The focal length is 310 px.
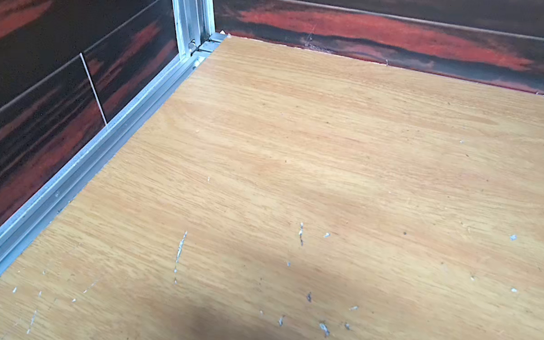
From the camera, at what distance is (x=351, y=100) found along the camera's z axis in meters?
0.339

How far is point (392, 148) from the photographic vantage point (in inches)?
11.46

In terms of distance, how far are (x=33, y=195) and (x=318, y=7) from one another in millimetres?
381

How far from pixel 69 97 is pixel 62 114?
1.7 cm

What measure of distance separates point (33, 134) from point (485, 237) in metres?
0.378

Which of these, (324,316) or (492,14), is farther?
(492,14)

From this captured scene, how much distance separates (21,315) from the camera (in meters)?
0.164

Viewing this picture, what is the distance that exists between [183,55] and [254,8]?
11.5cm

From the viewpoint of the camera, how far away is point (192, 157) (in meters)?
0.267

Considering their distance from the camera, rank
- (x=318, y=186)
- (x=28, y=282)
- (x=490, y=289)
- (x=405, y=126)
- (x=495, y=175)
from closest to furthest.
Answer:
(x=28, y=282) < (x=490, y=289) < (x=318, y=186) < (x=495, y=175) < (x=405, y=126)

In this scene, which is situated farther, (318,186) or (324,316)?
(318,186)

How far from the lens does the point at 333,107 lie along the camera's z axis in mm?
329

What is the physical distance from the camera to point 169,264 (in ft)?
0.639

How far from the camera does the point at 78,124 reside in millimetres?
311

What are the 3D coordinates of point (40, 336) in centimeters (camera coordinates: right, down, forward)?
(-13.4, 9.0, 15.8)

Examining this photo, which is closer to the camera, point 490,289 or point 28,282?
point 28,282

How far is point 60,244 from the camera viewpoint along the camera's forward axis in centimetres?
19.8

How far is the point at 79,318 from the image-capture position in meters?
0.166

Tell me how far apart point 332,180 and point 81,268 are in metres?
0.196

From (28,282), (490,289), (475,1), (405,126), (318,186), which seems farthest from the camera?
(475,1)

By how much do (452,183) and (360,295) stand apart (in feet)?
0.431

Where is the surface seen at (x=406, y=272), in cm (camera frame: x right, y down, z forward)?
(8.7, 6.4, 20.5)

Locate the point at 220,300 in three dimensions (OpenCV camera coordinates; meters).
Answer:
(-0.032, 0.076, 0.182)
